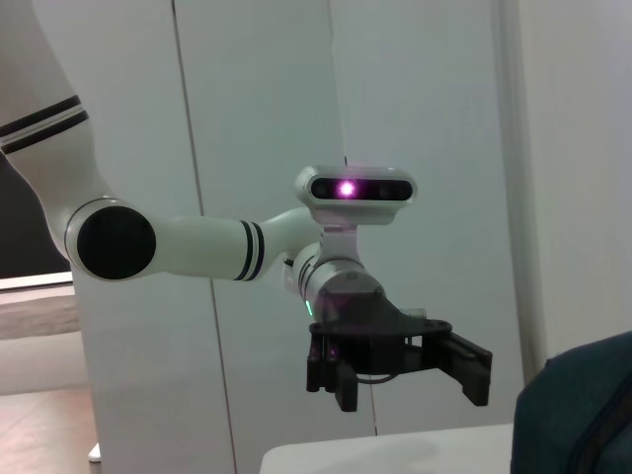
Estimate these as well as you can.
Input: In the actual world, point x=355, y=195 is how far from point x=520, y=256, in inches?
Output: Around 36.0 in, point to point.
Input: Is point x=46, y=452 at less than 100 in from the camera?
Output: Yes.
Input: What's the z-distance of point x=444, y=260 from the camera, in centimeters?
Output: Close to 138.9 cm.
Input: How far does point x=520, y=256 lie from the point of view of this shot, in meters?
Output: That's 1.368 m.
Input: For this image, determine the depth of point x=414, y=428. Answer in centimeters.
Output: Close to 142.2 cm.
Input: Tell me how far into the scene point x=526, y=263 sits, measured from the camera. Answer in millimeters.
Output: About 1361 mm from the camera.
